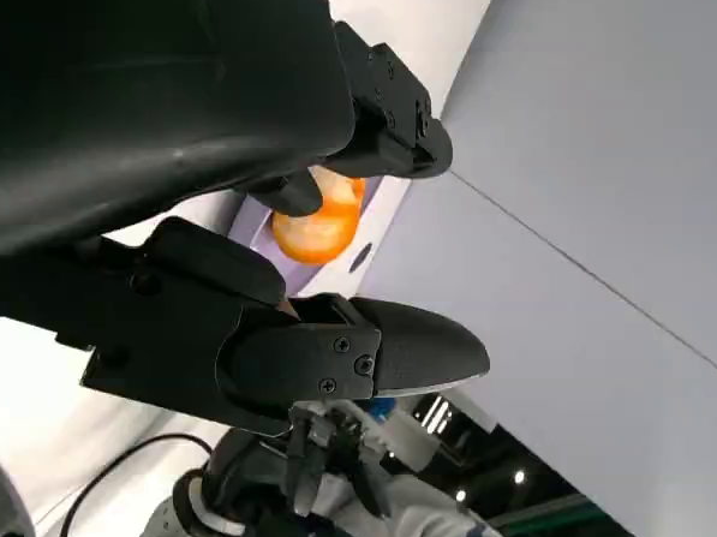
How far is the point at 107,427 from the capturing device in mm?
313

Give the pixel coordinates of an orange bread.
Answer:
(320,222)

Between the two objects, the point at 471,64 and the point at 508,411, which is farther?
the point at 508,411

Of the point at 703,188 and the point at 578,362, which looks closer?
the point at 703,188

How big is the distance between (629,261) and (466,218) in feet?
0.706

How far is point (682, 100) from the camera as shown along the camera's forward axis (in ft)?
1.452

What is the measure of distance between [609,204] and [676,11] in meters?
0.204

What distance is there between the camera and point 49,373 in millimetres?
221

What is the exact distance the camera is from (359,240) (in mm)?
639

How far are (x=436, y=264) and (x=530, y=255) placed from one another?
0.520 feet

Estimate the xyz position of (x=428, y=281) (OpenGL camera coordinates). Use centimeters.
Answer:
(11.6, -2.2, -79.0)

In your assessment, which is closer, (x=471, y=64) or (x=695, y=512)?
(x=471, y=64)

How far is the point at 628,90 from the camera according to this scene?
1.523 ft

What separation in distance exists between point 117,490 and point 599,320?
59.1cm

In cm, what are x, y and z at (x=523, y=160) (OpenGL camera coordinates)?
(20.2, 13.3, -57.6)

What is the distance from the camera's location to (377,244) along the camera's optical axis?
31.12 inches

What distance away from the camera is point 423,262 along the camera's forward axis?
0.773 m

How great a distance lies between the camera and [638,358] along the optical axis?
0.631 meters
